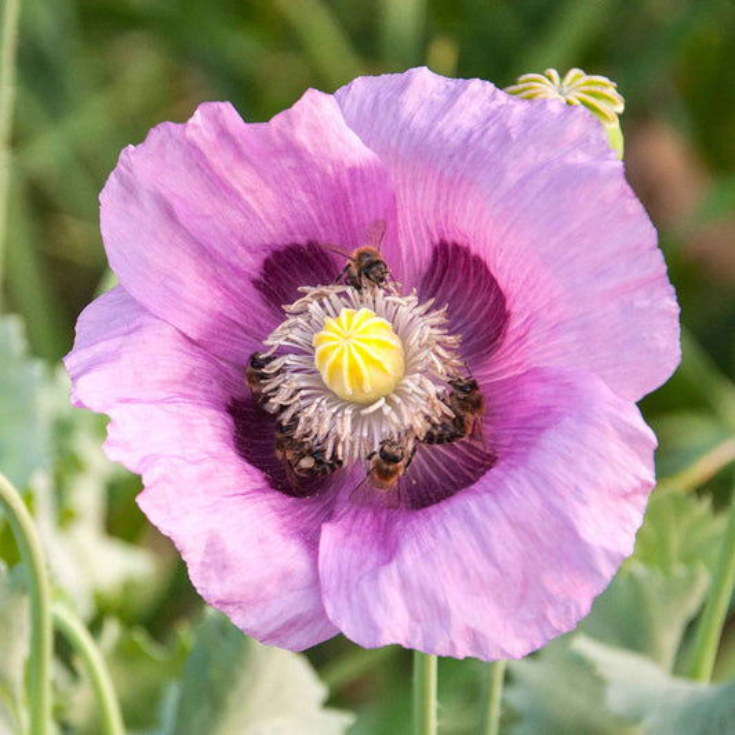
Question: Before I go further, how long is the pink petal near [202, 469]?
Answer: approx. 2.4in

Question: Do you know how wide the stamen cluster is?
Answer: approx. 1.4in

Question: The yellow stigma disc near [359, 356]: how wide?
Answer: approx. 0.6in

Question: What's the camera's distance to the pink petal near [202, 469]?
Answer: approx. 10.7in

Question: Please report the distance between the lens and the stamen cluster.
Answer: approx. 12.3in

